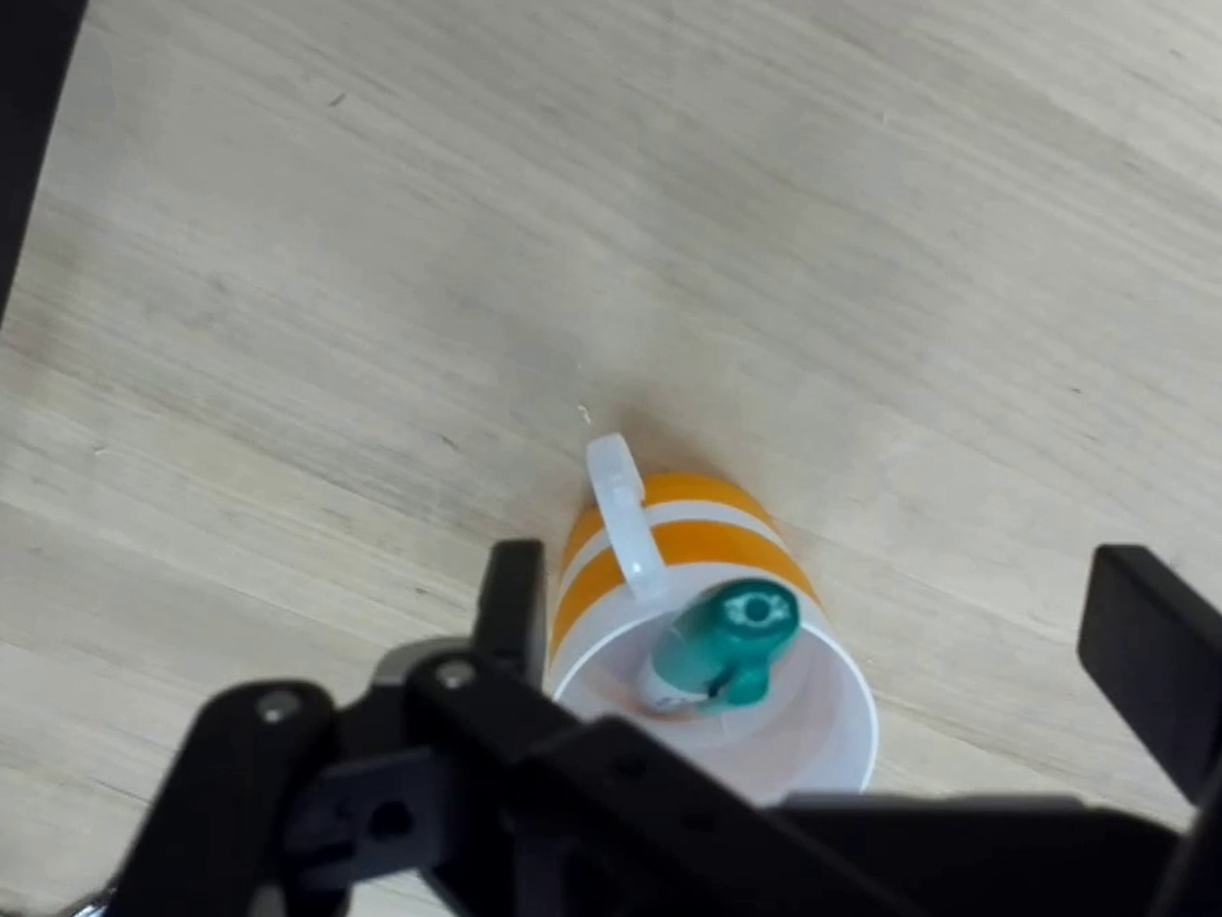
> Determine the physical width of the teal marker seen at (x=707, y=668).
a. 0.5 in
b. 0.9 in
b.
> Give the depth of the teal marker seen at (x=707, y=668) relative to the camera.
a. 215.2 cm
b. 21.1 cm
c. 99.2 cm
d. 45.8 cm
b.
